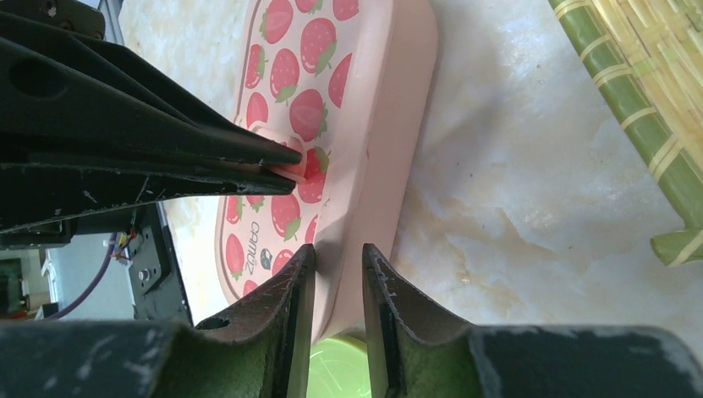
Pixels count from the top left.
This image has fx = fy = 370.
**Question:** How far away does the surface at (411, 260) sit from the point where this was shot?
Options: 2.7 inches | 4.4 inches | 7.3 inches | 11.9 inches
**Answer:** 7.3 inches

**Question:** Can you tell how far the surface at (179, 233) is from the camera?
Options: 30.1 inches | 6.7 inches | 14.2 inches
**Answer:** 14.2 inches

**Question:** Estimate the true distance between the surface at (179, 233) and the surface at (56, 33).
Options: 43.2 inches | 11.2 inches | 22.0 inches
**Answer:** 11.2 inches

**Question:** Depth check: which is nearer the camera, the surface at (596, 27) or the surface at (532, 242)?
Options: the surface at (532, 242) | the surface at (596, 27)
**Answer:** the surface at (596, 27)

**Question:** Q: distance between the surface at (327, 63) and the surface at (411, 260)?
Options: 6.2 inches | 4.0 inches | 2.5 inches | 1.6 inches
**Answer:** 4.0 inches

